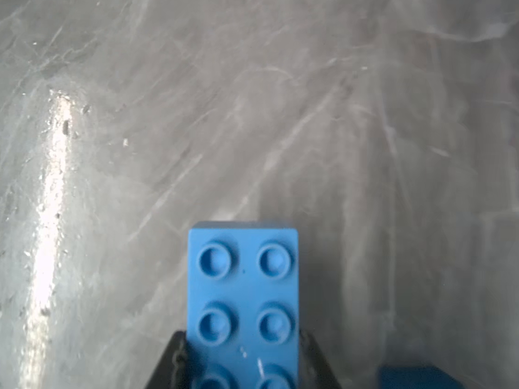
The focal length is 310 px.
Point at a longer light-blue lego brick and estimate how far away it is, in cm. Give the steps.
Position in the image: (241, 258)
Edge pixels: (187, 339), (298, 339)
Size in the image = 298 - 187 = 111 px
Physical size: about 3.0 cm
Distance = focal length * physical size / size in the image = 310 * 3.0 / 111 = 8.4 cm
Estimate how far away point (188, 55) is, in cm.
16.7
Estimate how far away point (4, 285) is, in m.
0.14
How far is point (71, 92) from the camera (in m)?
0.16
